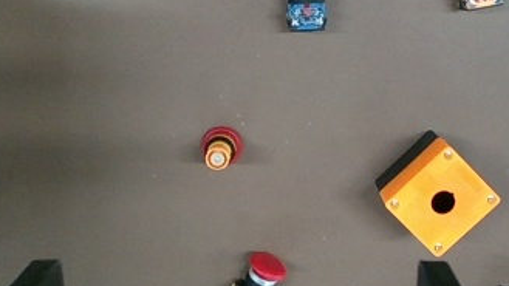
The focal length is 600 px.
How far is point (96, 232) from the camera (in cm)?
59.1
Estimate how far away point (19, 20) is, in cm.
55.8
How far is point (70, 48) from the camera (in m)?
0.563
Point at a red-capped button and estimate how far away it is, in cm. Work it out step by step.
Position in the image: (266, 266)
Edges: (253, 253), (281, 280)
Size in pixels = √((281 - 253)² + (280 - 253)²) = 39 px
Actual size ≈ 3.7 cm
Depth = focal length · actual size / size in pixels = 600 · 3.7 / 39 = 56.9 cm
